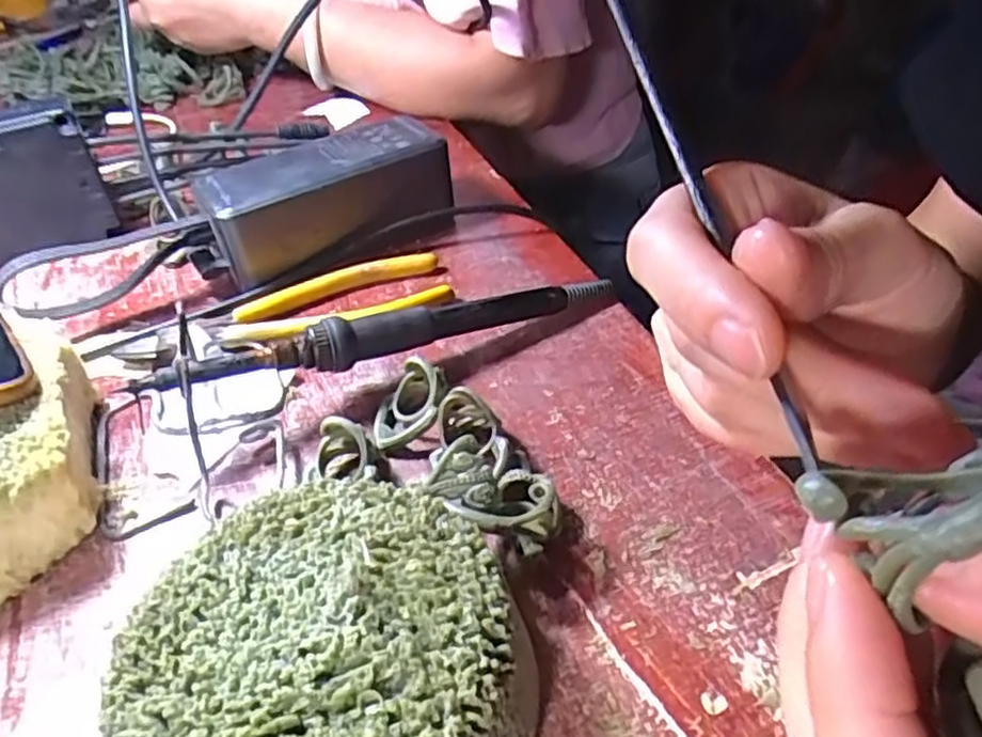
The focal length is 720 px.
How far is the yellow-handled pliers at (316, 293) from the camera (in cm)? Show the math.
Edge pixels: (221, 340), (449, 286)
Physical size across the line of sight ~ 11.4 cm
Size in pixels = sqrt((449 - 221)**2 + (340 - 286)**2) = 234 px
Distance = focal length * physical size / size in pixels = 720 * 11.4 / 234 = 35.1 cm
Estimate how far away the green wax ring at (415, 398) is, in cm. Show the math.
Edge pixels: (434, 366), (385, 451)
Physical size across the line of sight ~ 3.9 cm
Size in pixels = sqrt((434 - 385)**2 + (451 - 366)**2) = 98 px
Distance = focal length * physical size / size in pixels = 720 * 3.9 / 98 = 28.7 cm
